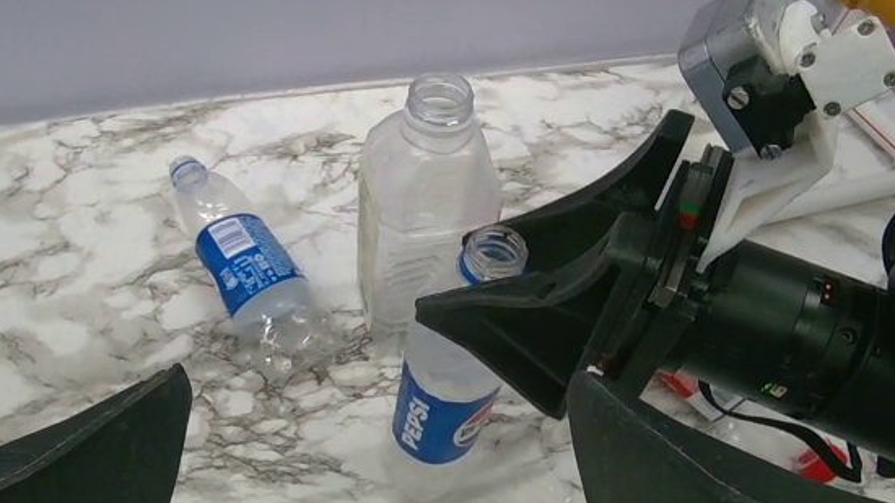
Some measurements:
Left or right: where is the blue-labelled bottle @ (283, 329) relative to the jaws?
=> left
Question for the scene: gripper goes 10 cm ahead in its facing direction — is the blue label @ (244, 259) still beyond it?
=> yep
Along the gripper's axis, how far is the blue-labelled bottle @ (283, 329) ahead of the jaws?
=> 23.9 cm
